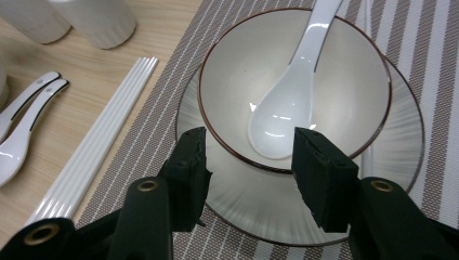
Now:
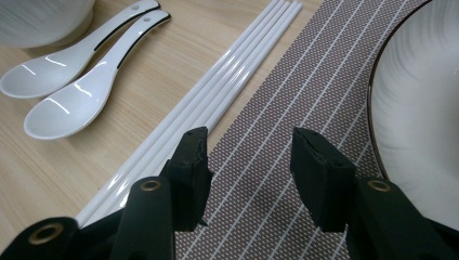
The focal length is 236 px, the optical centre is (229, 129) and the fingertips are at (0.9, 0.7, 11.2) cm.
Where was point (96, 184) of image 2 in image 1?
[25, 217]
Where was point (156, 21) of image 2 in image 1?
[57, 88]
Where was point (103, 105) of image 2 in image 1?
[23, 160]
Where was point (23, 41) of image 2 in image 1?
out of view
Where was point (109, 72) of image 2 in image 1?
[24, 135]
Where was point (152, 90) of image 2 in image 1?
[60, 140]
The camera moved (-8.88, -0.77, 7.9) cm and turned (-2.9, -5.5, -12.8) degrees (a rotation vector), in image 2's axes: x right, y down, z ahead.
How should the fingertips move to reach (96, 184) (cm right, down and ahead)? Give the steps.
Same point in image 1: (25, 217)
Lens distortion: small
With the camera's turn undone = (25, 217) rotated by (2.9, 5.5, 12.8) degrees = (52, 157)
Shift in x = 52 − 96 = -44 px
Pixels from centre = 52 − 229 = -177 px
Depth = (focal length × move right − pixels from centre × move ahead) ÷ shift = (236 × (-8.88) − (-177) × 7.9) ÷ (-44) = (-2095.68 − (-1398.3)) ÷ (-44) = -697.38 ÷ (-44) = 15.8 cm
Right of the camera = (x − centre x) × depth ÷ focal length = (96 − 229) × 15.8 ÷ 236 = -8.9 cm
Down from the camera = (y − centre y) × depth ÷ focal length = (184 − 129) × 15.8 ÷ 236 = 3.7 cm
From the fingertips = (right, down, depth) − fingertips = (-8.9, 3.7, 15.8) − (0.9, 0.7, 11.2) = (-9.8, 3.0, 4.6) cm
Is that point where the fingertips would close? no
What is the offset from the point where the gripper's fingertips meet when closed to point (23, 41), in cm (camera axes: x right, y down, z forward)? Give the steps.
Same point in image 1: out of view, so can't triangulate
Depth ≈ 16.9 cm
Right of the camera = (x − centre x) × depth ÷ focal length = (23 − 229) × 16.9 ÷ 236 = -14.8 cm
Down from the camera = (y − centre y) × depth ÷ focal length = (41 − 129) × 16.9 ÷ 236 = -6.3 cm
From the fingertips = (right, down, depth) − fingertips = (-14.8, -6.3, 16.9) − (0.9, 0.7, 11.2) = (-15.7, -7.0, 5.7) cm
Is that point where the fingertips would close? no
